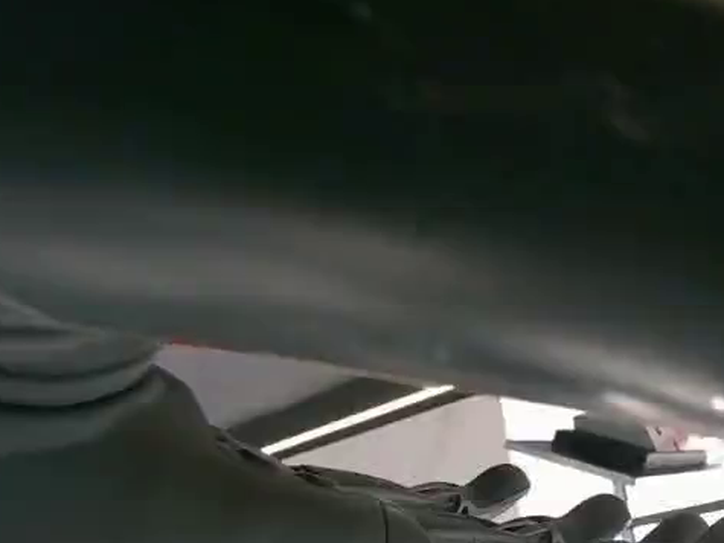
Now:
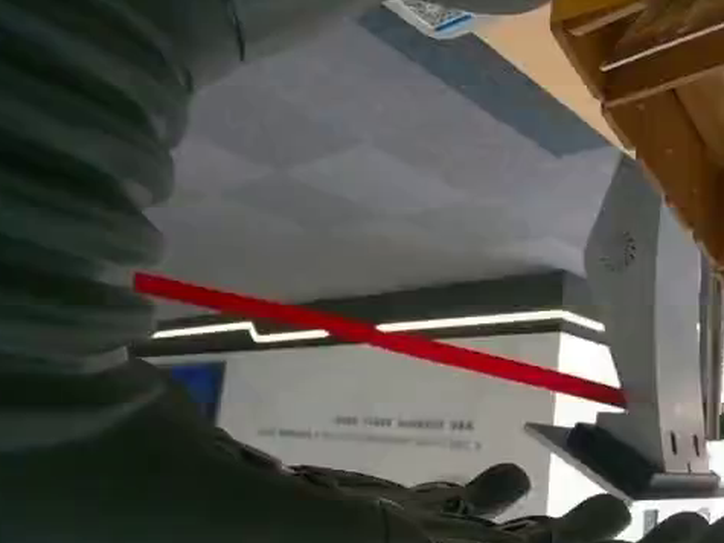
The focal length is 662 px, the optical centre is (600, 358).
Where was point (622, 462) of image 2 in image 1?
[611, 453]
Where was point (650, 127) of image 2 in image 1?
out of view
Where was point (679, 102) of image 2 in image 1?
out of view
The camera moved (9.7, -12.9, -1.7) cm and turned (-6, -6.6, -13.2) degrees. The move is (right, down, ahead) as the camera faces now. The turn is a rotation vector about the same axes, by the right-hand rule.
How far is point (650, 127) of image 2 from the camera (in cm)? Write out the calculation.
Same point in image 1: out of view, so can't triangulate
Estimated depth ≈ 28.2 cm
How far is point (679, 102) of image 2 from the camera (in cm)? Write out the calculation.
Same point in image 1: out of view, so can't triangulate
Estimated depth ≈ 30.1 cm
